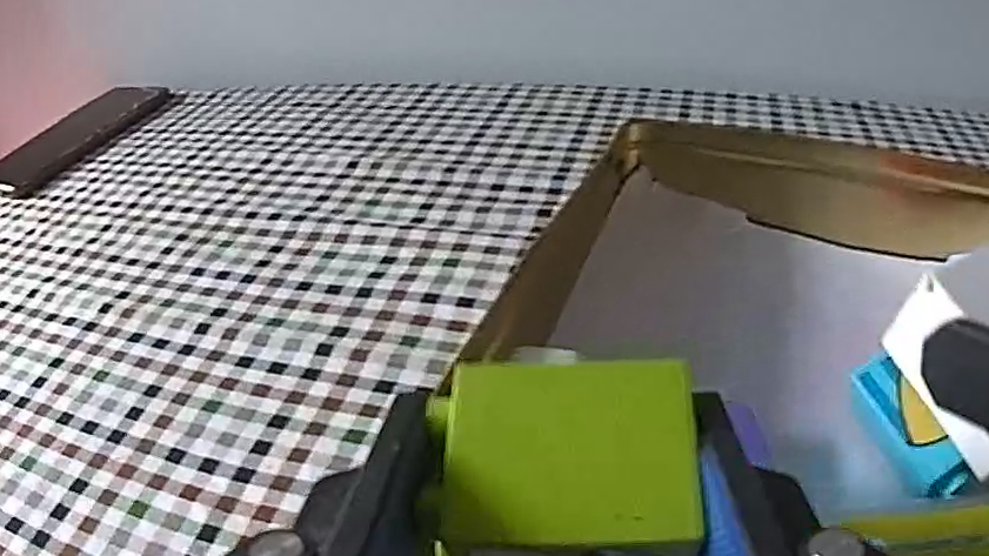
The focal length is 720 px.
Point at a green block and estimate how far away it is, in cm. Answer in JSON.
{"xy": [573, 469], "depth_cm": 9.8}
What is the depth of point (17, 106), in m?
0.553
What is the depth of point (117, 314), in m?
0.258
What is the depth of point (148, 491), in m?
0.185
